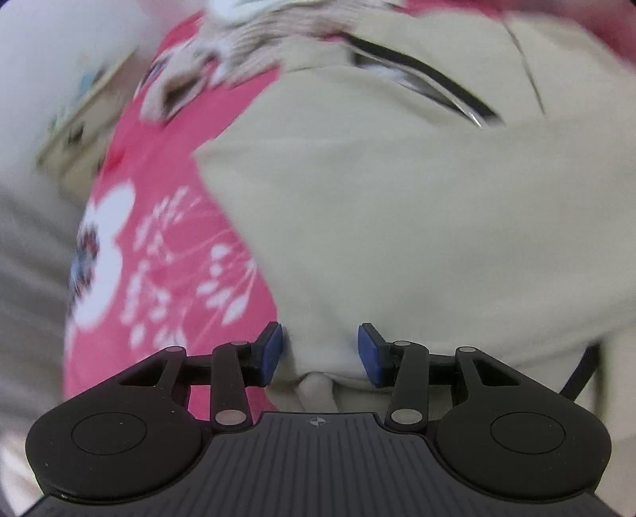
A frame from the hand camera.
**The pink flowered bedspread at (x=167, y=259) to pixel (x=154, y=208), how far?
Options: 7.6cm | 13.9cm | 25.6cm**
7.6cm

**Pixel (x=454, y=34) to the beige zip-neck sweater at (x=397, y=219), how far?
Options: 26.1cm | 6.1cm | 12.6cm | 53.9cm**
26.1cm

**Pixel (x=138, y=224) to pixel (x=448, y=249), how far?
Options: 28.8cm | 19.8cm**
28.8cm

**Pixel (x=369, y=281) to pixel (x=184, y=313), how far?
Options: 28.4cm | 121.5cm | 58.7cm | 13.7cm**
13.7cm

**From the camera's point of view, is the pink flowered bedspread at (x=167, y=259) or the beige zip-neck sweater at (x=397, y=219) farther away?
Options: the pink flowered bedspread | the beige zip-neck sweater**
the pink flowered bedspread

**Ranking pixel (x=448, y=249) and pixel (x=454, y=34) by distance from the camera, which comes out farther?
Options: pixel (x=454, y=34) | pixel (x=448, y=249)**
pixel (x=454, y=34)

**What distance is pixel (x=216, y=35) from the camera at?
Options: 7.9cm | 13.3cm | 22.5cm | 38.1cm**
38.1cm

